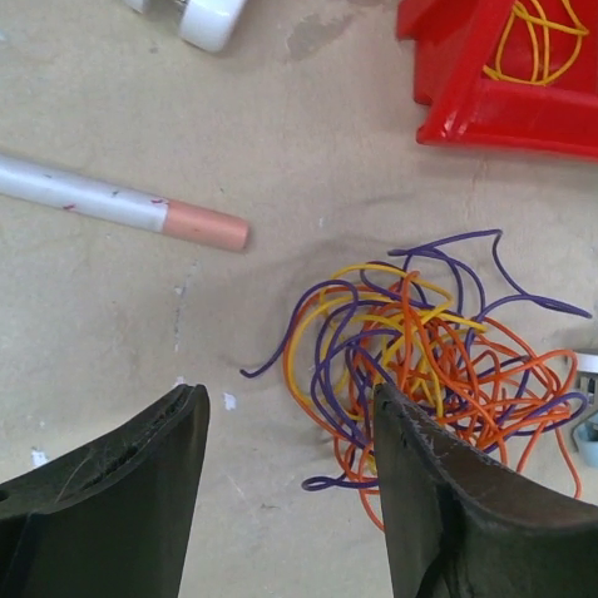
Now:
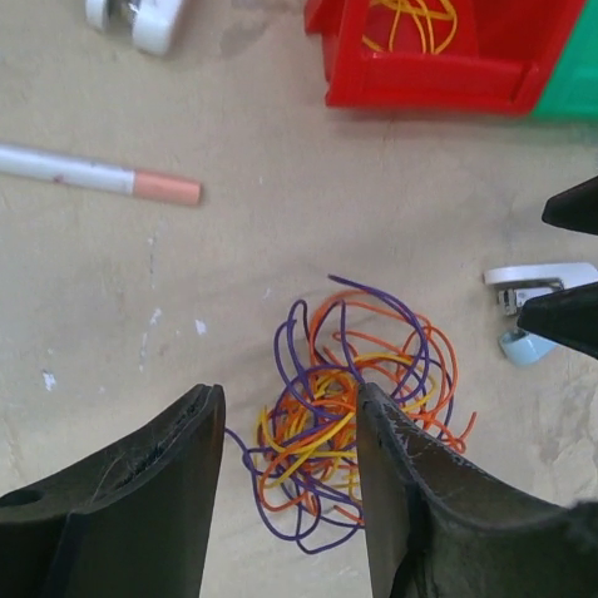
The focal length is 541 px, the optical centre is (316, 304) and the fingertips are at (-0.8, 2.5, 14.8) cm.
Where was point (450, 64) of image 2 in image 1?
[583, 106]
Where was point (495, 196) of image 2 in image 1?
[592, 259]
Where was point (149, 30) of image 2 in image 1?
[203, 19]
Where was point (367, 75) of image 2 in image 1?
[477, 108]
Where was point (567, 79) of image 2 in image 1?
out of view
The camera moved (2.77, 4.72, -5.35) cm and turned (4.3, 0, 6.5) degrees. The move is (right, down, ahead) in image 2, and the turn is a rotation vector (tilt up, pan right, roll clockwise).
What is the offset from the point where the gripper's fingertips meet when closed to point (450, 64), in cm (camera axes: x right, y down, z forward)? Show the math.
In image 1: (583, 106)
Lens distortion: small
Corrected for the turn = (583, 106) rotated by (-4.3, 0, -6.5) degrees = (555, 123)
Disparity in x = 555 - 450 = 105 px
Pixels from centre = 555 - 316 = 239 px
Depth = (focal length * move right - pixels from centre * move ahead) / disparity = (541 * 2.77 - 239 * (-5.35)) / 105 = (1498.57 - (-1278.65)) / 105 = 2777.22 / 105 = 26.4 cm
Right of the camera = (x - centre x) * depth / focal length = (450 - 316) * 26.4 / 541 = 6.5 cm
Down from the camera = (y - centre y) * depth / focal length = (64 - 304) * 26.4 / 541 = -11.7 cm
From the fingertips = (right, down, depth) - fingertips = (6.5, -11.7, 26.4) - (-0.8, 2.5, 14.8) = (7.3, -14.2, 11.6) cm
Would closing now pinch that exact spot? no
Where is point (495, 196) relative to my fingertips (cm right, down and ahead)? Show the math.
In image 1: (592, 259)
Lens distortion: small
Corrected for the turn = (592, 259) rotated by (-4.3, 0, -6.5) degrees = (586, 269)
Disparity in x = 586 - 495 = 91 px
Pixels from centre = 586 - 316 = 270 px
Depth = (focal length * move right - pixels from centre * move ahead) / disparity = (541 * 2.77 - 270 * (-5.35)) / 91 = (1498.57 - (-1444.5)) / 91 = 2943.07 / 91 = 32.3 cm
Right of the camera = (x - centre x) * depth / focal length = (495 - 316) * 32.3 / 541 = 10.7 cm
Down from the camera = (y - centre y) * depth / focal length = (196 - 304) * 32.3 / 541 = -6.4 cm
From the fingertips = (right, down, depth) - fingertips = (10.7, -6.4, 32.3) - (-0.8, 2.5, 14.8) = (11.5, -8.9, 17.5) cm
Would closing now pinch that exact spot? no
